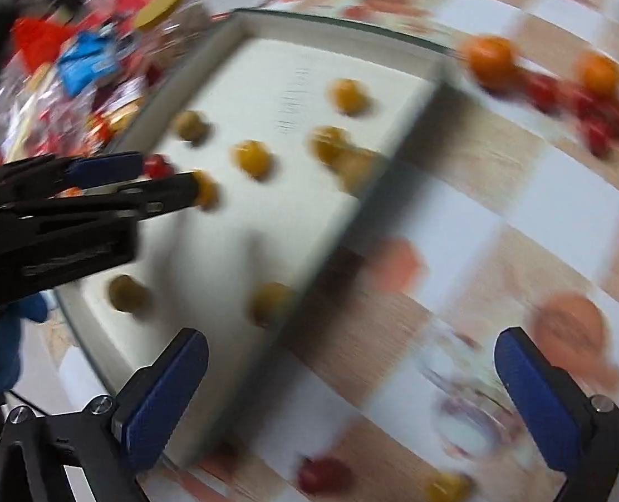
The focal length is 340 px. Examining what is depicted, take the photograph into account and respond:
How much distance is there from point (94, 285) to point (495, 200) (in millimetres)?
303

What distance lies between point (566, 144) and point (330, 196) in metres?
0.152

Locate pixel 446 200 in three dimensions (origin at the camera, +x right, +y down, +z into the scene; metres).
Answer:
(0.076, -0.028, 0.177)

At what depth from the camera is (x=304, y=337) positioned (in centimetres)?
18.4

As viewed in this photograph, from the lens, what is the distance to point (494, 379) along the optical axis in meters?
0.143

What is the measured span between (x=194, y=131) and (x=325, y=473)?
0.779 feet

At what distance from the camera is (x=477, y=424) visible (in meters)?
0.140

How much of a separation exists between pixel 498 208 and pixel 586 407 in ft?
0.431

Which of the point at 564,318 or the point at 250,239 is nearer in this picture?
the point at 564,318

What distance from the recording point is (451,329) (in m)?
0.158

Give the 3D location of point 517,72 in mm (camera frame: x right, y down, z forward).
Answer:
(129, -113, 165)

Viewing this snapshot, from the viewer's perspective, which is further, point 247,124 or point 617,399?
point 247,124

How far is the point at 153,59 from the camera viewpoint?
1.630ft

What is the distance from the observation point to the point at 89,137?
478 mm

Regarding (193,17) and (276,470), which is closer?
(276,470)

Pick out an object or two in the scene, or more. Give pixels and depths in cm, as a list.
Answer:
- yellow fruit (446, 490): 12.1 cm
- table (553, 198): 15.5 cm
- tray (354, 206): 15.7 cm
- red fruit (322, 473): 14.3 cm

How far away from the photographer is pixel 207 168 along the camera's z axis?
23.5cm

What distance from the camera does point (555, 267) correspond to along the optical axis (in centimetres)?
14.6
